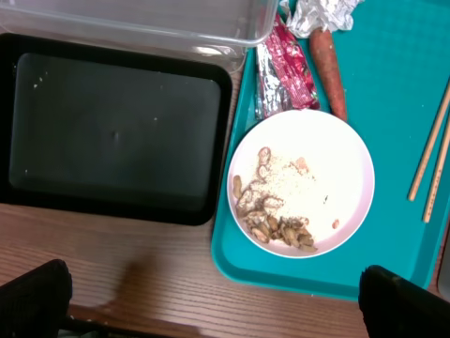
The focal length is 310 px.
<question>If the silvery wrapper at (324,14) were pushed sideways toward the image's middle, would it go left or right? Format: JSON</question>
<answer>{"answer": "left"}</answer>
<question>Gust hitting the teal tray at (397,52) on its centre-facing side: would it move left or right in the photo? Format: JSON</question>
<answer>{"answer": "right"}</answer>
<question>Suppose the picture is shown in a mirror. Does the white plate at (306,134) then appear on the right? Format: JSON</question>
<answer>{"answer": "no"}</answer>
